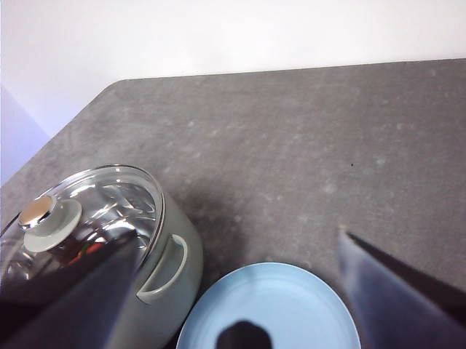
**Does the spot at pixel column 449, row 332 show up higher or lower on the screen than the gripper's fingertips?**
In the frame, the spot at pixel column 449, row 332 appears lower than the gripper's fingertips.

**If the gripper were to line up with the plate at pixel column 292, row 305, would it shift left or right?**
Right!

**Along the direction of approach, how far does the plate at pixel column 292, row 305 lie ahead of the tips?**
The plate at pixel column 292, row 305 is 191 millimeters ahead.

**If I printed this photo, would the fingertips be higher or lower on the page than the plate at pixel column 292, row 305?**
In the photo, the fingertips appear higher than the plate at pixel column 292, row 305.

